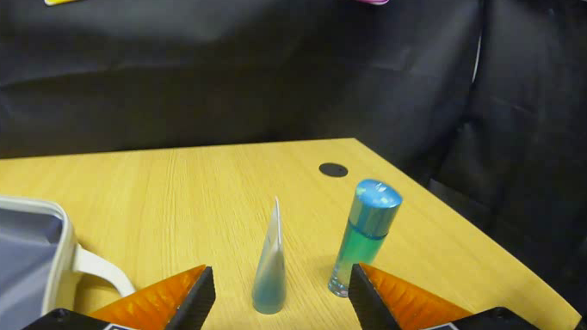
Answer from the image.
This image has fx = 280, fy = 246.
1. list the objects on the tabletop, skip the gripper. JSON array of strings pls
["pale container with a handle", "grey pointed cone-shaped object", "teal bottle with shiny blue cap"]
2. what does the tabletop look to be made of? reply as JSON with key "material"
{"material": "wood or wood-look laminate"}
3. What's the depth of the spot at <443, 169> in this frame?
Roughly 747 mm.
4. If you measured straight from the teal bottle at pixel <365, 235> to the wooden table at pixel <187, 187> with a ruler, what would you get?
Just about 288 mm.
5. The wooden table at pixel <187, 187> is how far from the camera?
It's about 385 mm away.
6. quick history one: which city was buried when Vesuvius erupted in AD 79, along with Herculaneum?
Pompeii
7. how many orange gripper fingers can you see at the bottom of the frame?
There are two orange gripper fingers.
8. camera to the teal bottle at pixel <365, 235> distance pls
The depth is 188 mm.
